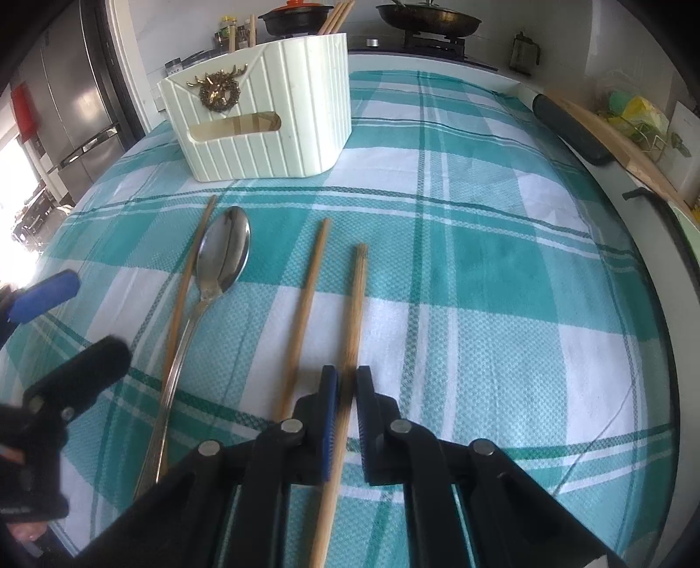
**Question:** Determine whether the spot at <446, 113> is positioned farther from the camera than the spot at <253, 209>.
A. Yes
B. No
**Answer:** A

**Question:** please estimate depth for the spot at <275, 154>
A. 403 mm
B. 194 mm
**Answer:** B

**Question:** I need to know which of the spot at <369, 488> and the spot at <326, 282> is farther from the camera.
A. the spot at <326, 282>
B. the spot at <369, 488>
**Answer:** A

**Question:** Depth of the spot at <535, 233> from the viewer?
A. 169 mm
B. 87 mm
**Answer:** A

